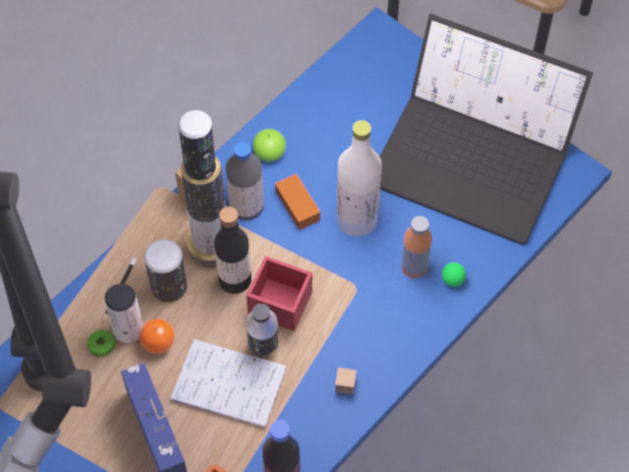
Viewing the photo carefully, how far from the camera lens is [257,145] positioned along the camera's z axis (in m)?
2.660

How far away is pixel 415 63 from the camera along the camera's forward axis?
281.1 centimetres

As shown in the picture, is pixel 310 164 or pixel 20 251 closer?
pixel 20 251

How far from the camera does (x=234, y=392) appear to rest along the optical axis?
2.454 m

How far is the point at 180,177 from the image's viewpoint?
2571 mm

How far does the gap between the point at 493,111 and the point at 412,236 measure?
1.208ft

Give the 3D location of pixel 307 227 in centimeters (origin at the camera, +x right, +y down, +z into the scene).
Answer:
(-1.4, -1.5, 262.8)

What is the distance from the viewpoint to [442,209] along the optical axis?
103.65 inches

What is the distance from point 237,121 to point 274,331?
4.050 feet

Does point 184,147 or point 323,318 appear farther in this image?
point 323,318

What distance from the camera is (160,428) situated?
2336 millimetres

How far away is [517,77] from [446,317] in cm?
46.6

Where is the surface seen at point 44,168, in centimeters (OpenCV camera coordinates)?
(-66.3, -16.5, 350.4)

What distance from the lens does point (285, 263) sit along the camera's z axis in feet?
8.221

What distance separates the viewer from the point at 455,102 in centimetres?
272.0

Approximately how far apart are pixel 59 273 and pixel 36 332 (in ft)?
4.301

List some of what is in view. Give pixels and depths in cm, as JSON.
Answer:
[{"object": "block", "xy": [298, 202], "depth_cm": 261.7}, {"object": "book", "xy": [229, 383], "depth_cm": 246.3}]
